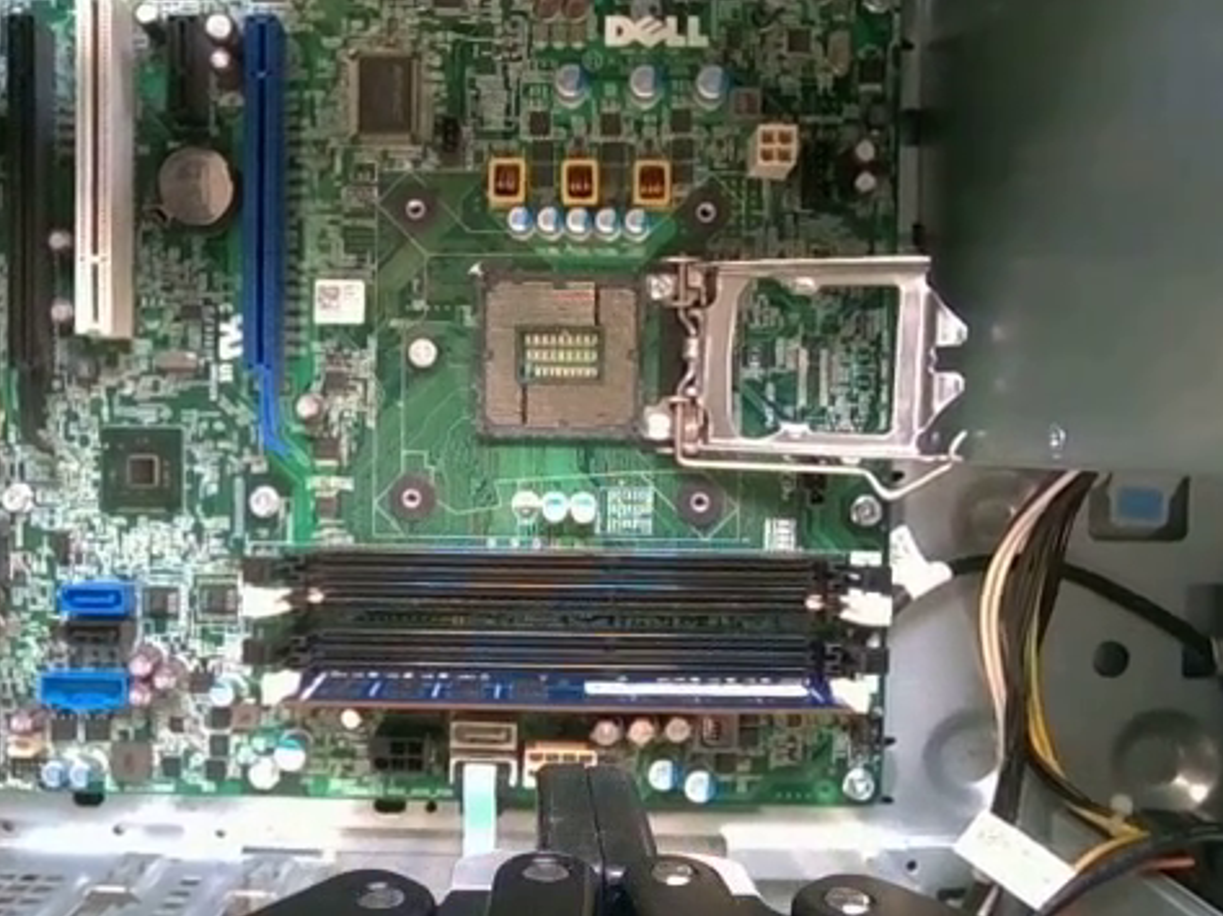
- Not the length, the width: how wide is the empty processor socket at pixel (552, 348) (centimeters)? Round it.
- Around 4 centimeters, I'd say.
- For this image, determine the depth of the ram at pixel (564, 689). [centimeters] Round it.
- It's about 25 centimeters away.
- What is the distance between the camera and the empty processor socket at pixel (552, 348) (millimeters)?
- It's about 267 millimeters away.
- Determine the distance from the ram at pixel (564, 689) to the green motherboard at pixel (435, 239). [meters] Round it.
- Roughly 0.12 meters in a straight line.
